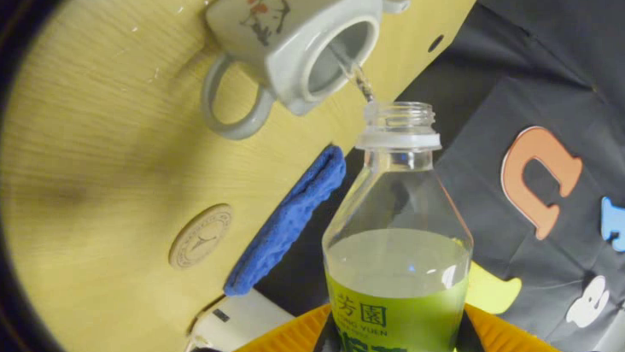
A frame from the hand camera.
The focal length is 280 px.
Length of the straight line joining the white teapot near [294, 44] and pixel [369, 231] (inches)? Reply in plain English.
As the crow flies, the white teapot near [294, 44] to pixel [369, 231] is 3.1 inches.
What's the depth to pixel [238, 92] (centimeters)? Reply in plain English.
From the lens, pixel [238, 92] is about 19.7 centimeters away.
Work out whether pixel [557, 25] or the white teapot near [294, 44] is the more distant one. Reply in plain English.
Of pixel [557, 25] and the white teapot near [294, 44], the one with the larger depth is pixel [557, 25].
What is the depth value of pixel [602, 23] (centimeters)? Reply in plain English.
The z-distance from the camera to pixel [602, 23] is 29.8 centimeters.
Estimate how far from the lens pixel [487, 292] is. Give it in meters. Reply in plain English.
The camera sees pixel [487, 292] at a depth of 0.558 meters.
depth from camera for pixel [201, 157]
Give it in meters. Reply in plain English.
Along the camera's viewing axis, pixel [201, 157] is 0.212 meters out.
